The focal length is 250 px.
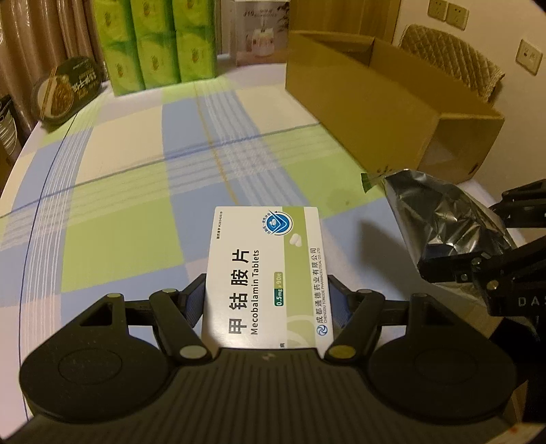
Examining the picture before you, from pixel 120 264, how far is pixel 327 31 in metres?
0.884

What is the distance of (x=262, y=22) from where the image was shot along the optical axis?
0.474m

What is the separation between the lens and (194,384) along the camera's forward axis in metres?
0.048

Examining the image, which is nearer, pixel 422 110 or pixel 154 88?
pixel 422 110

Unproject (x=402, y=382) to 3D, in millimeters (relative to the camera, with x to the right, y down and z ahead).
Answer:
(31, 38, 45)

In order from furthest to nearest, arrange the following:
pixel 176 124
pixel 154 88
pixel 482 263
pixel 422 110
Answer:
pixel 154 88, pixel 176 124, pixel 422 110, pixel 482 263

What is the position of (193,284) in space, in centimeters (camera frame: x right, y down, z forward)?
(-3.9, 3.4, 12.7)

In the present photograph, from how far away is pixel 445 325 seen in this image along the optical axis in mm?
66

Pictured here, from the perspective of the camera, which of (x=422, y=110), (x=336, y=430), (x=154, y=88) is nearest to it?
(x=336, y=430)

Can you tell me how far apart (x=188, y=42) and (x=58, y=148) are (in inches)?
13.19

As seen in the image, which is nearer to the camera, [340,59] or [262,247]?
[262,247]

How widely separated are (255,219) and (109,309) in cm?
10.3

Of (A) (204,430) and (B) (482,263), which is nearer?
(A) (204,430)

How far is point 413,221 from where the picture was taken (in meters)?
0.138

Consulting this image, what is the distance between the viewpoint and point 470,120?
0.199 m

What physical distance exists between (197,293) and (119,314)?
5.1 centimetres

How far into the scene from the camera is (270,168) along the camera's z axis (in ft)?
1.046

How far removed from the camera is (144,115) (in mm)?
400

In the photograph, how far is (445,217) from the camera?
12.8 centimetres

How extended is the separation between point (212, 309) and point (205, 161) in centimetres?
23.8

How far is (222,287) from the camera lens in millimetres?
134

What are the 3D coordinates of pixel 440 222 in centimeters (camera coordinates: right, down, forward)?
(10.5, 0.2, 13.0)

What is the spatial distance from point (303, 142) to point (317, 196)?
111 millimetres
